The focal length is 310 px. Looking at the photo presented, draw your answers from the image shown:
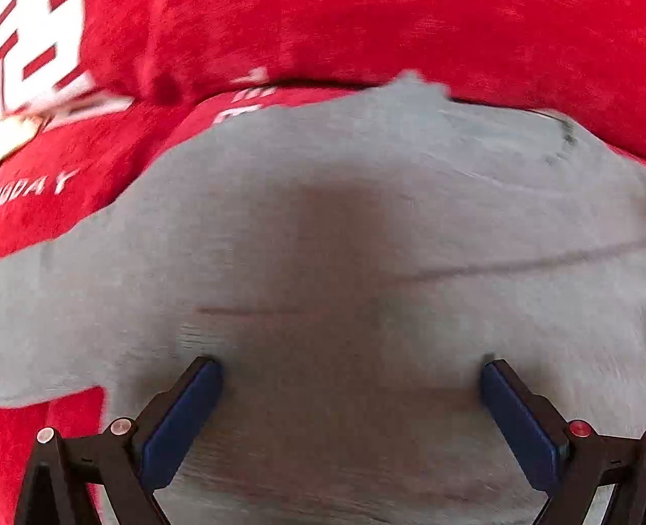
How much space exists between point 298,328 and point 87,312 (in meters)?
0.116

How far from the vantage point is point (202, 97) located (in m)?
0.208

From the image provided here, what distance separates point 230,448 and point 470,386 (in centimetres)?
9.1

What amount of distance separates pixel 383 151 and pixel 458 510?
0.163 m

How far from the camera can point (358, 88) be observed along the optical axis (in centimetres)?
17.8

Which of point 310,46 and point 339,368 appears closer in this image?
point 339,368

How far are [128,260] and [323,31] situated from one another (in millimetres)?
161

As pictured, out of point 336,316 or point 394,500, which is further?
point 336,316

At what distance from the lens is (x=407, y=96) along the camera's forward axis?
15.8cm

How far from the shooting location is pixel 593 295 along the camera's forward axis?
109mm

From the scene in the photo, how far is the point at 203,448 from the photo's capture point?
9.8 centimetres

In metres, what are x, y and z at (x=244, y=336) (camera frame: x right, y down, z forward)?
(-0.031, 0.029, 0.118)

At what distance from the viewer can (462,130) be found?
0.162m

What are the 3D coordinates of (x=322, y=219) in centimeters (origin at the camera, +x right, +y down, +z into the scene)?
(0.0, -1.9, 13.7)

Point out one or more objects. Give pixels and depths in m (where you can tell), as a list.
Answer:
- red plush cover [397, 0]
- grey garment [346, 239]: 0.132 m

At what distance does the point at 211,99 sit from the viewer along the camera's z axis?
20.6 centimetres

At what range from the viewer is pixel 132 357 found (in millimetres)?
116
